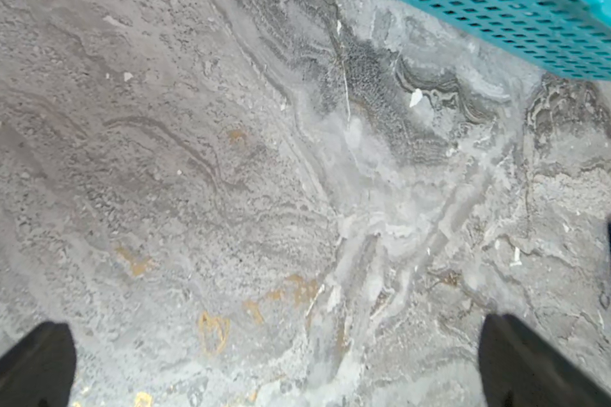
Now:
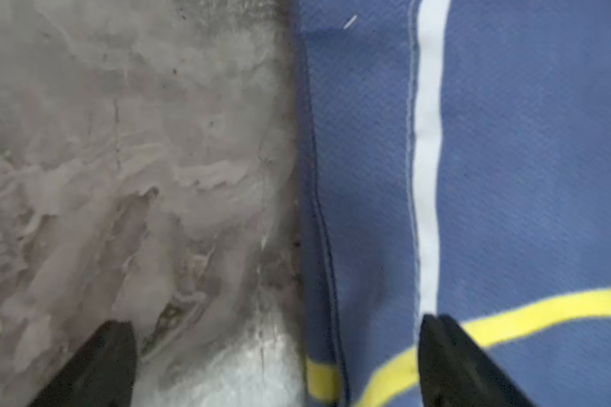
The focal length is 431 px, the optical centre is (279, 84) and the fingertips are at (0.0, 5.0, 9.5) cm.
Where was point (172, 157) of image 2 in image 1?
[386, 220]
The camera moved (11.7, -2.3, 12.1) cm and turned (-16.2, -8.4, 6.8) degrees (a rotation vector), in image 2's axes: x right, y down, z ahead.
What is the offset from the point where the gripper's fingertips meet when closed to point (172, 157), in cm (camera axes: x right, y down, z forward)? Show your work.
In image 1: (386, 220)
Lens distortion: small
Corrected for the turn = (386, 220) rotated by (16.2, 8.4, -6.8) degrees = (458, 80)
Parallax in x = 458 - 172 = 286 px
Pixels from centre = 458 - 279 = 179 px
Depth = (focal length * move right - pixels from centre * move ahead) / parallax = (431 * 11.7 - 179 * 12.1) / 286 = (5042.7 - 2165.9) / 286 = 2876.8 / 286 = 10.1 cm
Right of the camera = (x - centre x) * depth / focal length = (172 - 279) * 10.1 / 431 = -2.5 cm
Down from the camera = (y - centre y) * depth / focal length = (157 - 84) * 10.1 / 431 = 1.7 cm
From the fingertips = (right, down, depth) - fingertips = (-2.5, 1.7, 10.1) - (0.0, 5.0, 9.5) = (-2.5, -3.3, 0.6) cm
Would closing now pinch that exact spot? no
